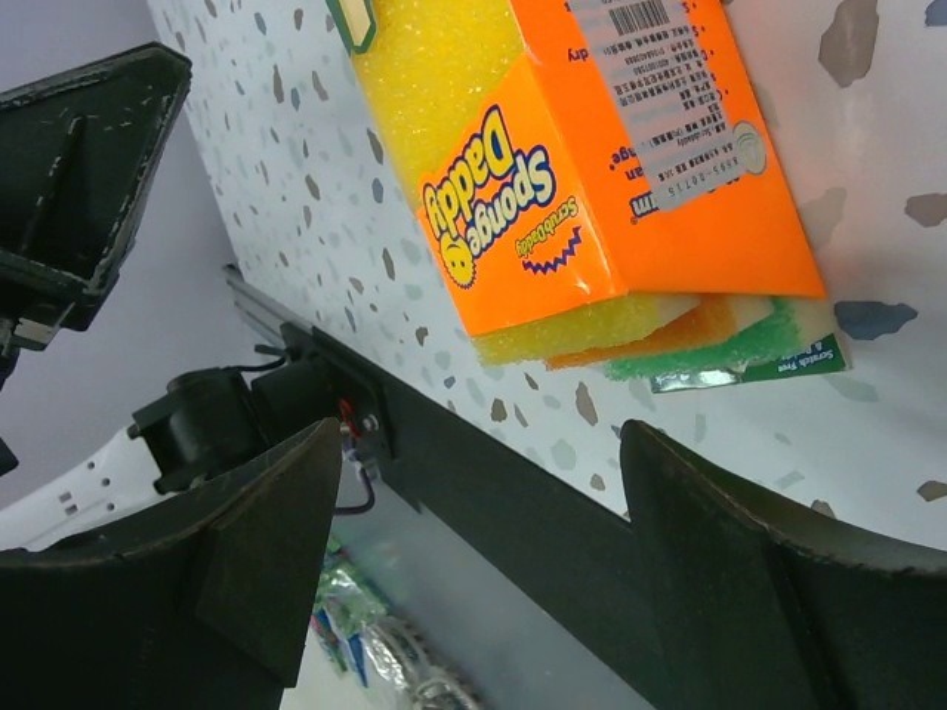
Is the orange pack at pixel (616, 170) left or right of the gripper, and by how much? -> Maybe 28mm to the right.
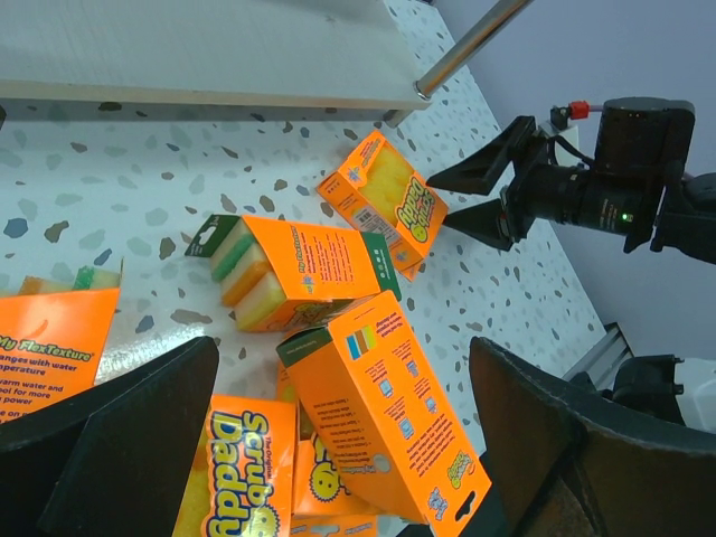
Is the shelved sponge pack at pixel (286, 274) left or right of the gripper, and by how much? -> Maybe 47mm to the left.
